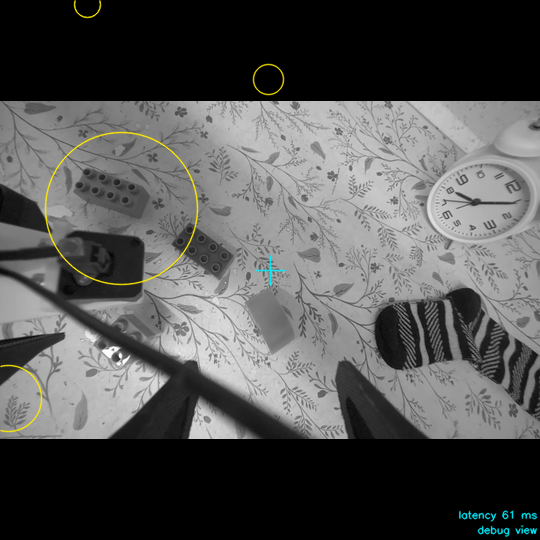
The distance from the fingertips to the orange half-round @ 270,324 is 10.0 centimeters.
